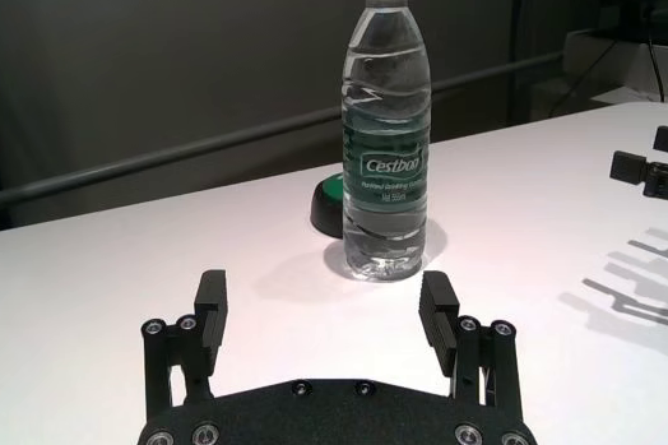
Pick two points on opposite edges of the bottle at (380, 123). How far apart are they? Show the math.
Physical size ~ 6.0 cm
Edges: (343, 123), (430, 123)
Size in the image = 430 - 343 = 87 px
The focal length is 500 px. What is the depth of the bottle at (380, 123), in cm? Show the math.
Distance = focal length * physical size / size in the image = 500 * 6.0 / 87 = 34.5 cm
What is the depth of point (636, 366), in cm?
29.3
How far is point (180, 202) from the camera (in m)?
0.530
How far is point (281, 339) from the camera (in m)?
0.332
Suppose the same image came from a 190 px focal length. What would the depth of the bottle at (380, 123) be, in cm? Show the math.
Distance = focal length * physical size / size in the image = 190 * 6.0 / 87 = 13.1 cm
